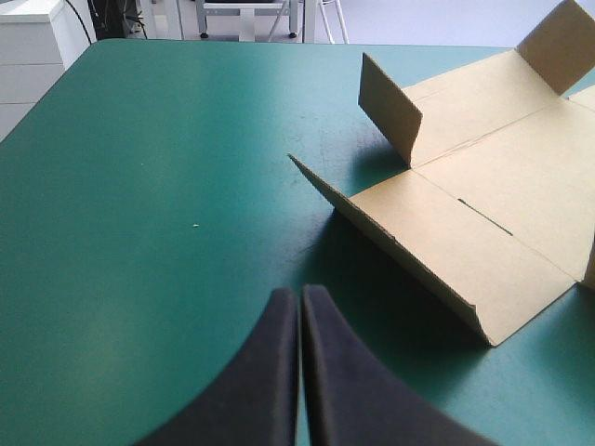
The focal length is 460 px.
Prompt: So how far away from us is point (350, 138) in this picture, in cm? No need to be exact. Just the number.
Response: 51

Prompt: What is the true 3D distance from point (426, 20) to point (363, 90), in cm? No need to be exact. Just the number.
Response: 210

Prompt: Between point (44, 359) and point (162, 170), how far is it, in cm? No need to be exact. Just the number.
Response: 21

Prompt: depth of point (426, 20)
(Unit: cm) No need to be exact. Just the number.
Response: 235

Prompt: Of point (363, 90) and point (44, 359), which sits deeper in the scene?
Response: point (363, 90)

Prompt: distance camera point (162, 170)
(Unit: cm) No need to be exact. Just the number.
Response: 46

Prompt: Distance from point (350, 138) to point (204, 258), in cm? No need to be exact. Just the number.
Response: 22

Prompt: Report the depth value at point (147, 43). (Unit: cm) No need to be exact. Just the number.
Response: 70

